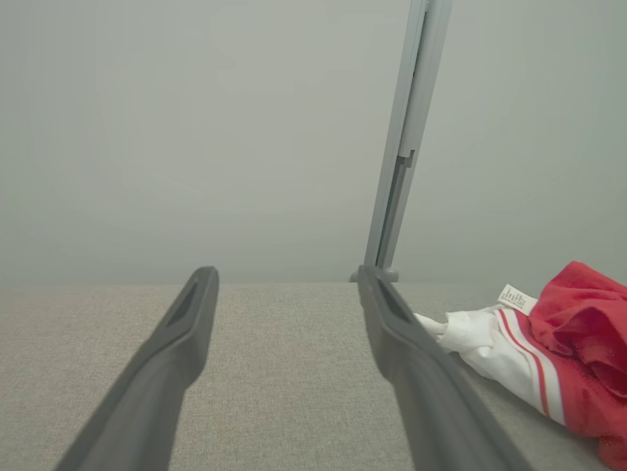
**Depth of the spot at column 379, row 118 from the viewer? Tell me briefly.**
64.9 cm, roughly.

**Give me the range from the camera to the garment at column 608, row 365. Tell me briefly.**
Maybe 24.8 cm.

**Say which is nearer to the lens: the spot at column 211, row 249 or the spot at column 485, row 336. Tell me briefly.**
Going with the spot at column 485, row 336.

